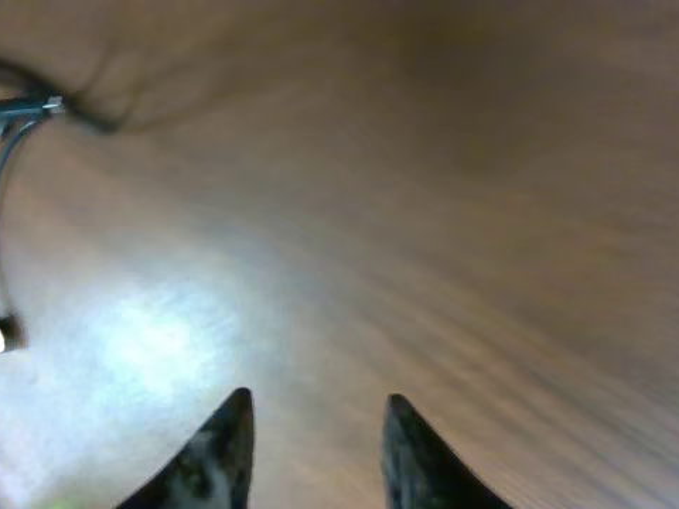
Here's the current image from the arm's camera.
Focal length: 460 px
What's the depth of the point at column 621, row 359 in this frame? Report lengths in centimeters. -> 16.6 centimeters
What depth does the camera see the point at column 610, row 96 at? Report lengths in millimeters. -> 169 millimeters
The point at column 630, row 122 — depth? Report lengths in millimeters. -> 166 millimeters
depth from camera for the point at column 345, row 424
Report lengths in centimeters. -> 21.6 centimeters
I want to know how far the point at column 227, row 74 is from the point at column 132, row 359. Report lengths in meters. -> 0.185 meters
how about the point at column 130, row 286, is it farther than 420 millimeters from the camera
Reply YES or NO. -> NO
